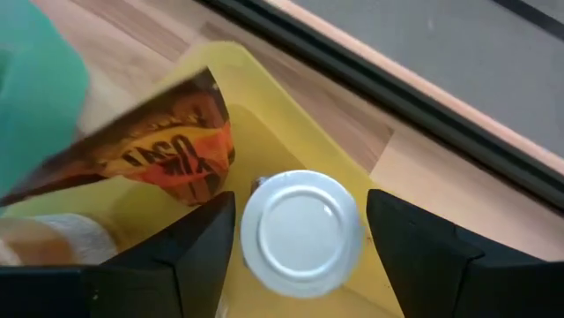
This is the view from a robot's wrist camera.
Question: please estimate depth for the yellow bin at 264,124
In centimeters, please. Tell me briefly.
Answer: The distance between the lens and the yellow bin at 264,124 is 22.0 centimeters.

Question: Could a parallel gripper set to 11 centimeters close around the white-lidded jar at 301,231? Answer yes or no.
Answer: Yes

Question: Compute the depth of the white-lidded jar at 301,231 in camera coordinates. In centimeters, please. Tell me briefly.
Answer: From where the picture was taken, the white-lidded jar at 301,231 is about 10.3 centimeters away.

